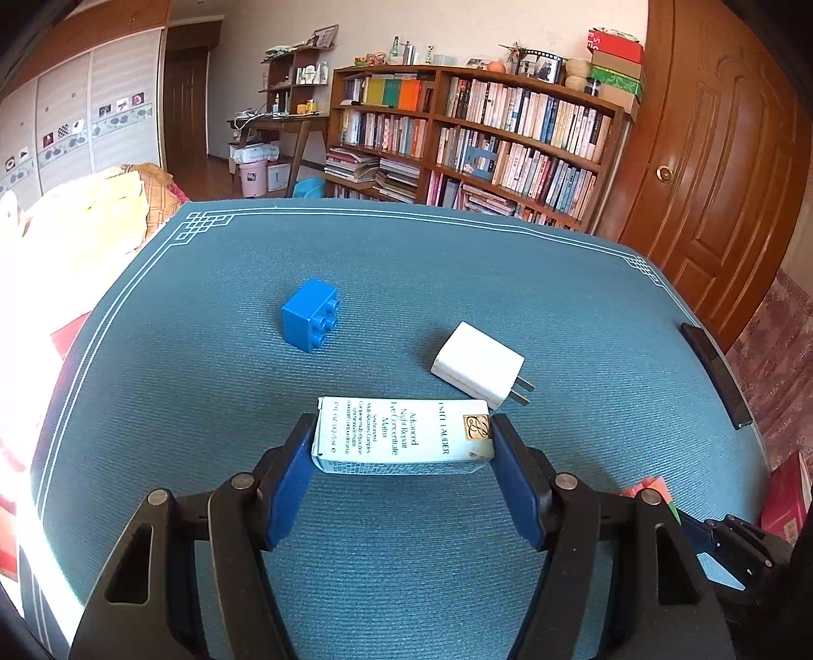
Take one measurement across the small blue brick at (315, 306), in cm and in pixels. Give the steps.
Physical size ≈ 4.4 cm
Edges: (289, 343), (331, 286)
Size in the image = √((331 - 289)² + (343 - 286)²) = 71 px
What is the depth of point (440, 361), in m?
0.180
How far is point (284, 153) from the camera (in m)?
2.375
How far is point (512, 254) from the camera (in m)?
0.330
